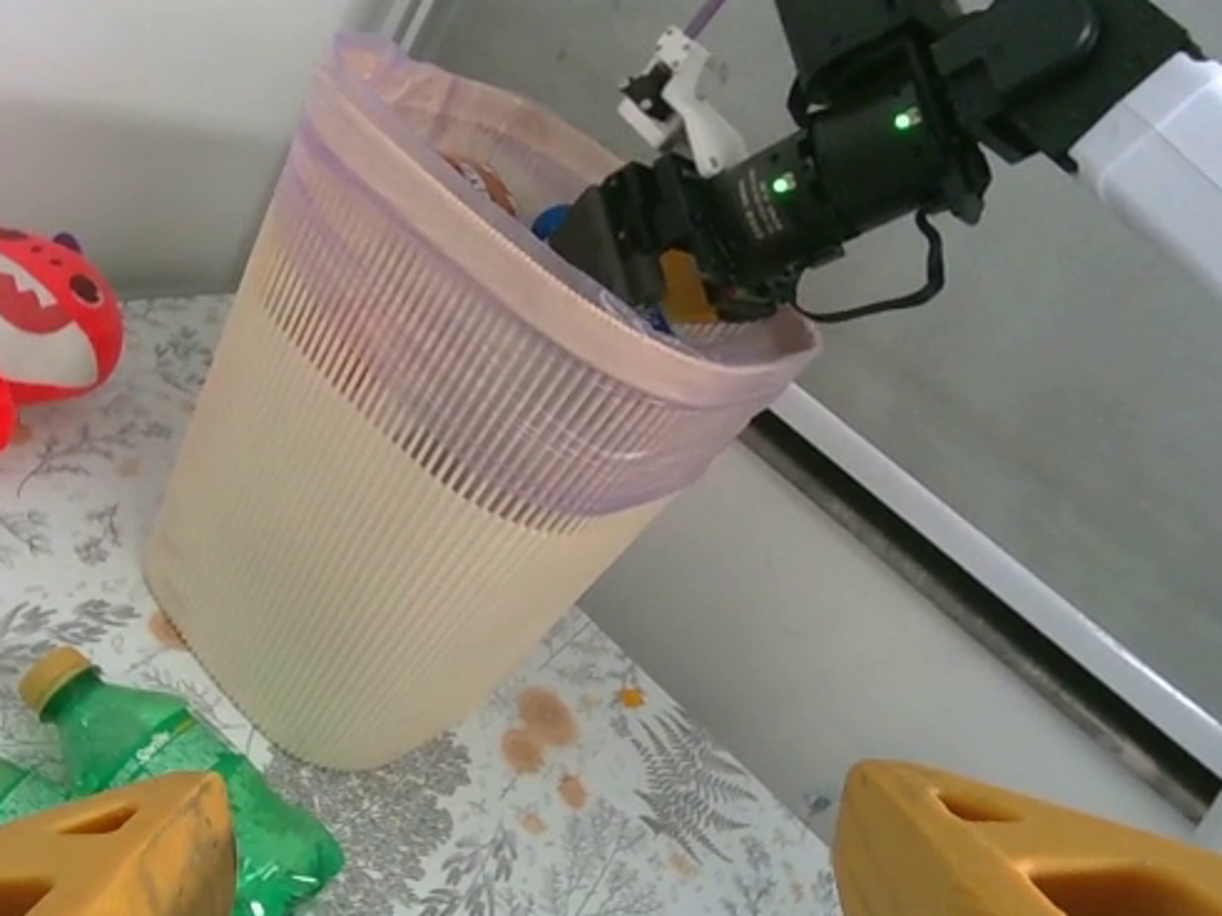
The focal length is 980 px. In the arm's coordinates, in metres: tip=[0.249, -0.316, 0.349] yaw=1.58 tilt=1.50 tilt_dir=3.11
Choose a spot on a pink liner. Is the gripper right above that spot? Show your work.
Pink liner: pixel (551, 339)
Going straight down, the gripper lands: below the image
Error right in the image ≈ 0.038 m
Error up in the image ≈ 0.263 m
Image right, in the arm's axes = (cos(yaw), sin(yaw)) = (cos(1.58), sin(1.58)) = (-0.009, 1.000)
Image up, in the arm's axes = (-sin(yaw), cos(yaw)) = (-1.000, -0.009)
Move = error right × image right + error up × image up = 0.038 × (-0.009, 1.000) + 0.263 × (-1.000, -0.009) = (-0.263, 0.036) m
New position = tip + move = (0.249, -0.316) + (-0.263, 0.036) = (-0.014, -0.280) m
Distance to move = √((-0.263)² + 0.036²) = 0.265 m
Lined up (within 0.02 m)? 0.265 ≥ 0.02, so no
